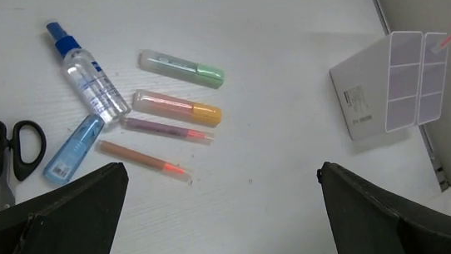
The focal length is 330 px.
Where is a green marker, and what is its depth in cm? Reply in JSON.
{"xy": [153, 62], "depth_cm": 41.8}
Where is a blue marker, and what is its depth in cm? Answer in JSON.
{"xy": [59, 171], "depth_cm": 32.9}
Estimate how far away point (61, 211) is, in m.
0.095
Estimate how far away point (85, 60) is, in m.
0.356
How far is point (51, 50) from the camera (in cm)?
36.4
